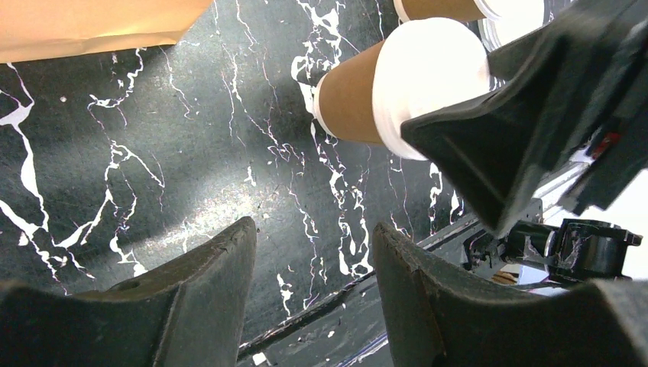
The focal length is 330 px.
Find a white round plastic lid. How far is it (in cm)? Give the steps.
Position in the image: (432, 74)
Edges: (377, 129), (469, 30)
Span in the image = √((469 - 377)² + (129 - 30)²) = 135 px
Real span ≈ 8.5 cm
Distance = focal length × real span / span in the image = 330 × 8.5 / 135 = 20.8 cm
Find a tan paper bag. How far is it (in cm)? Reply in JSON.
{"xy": [50, 28], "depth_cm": 13.3}
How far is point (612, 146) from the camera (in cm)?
11.5
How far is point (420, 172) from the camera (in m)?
0.37
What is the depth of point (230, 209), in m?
0.25
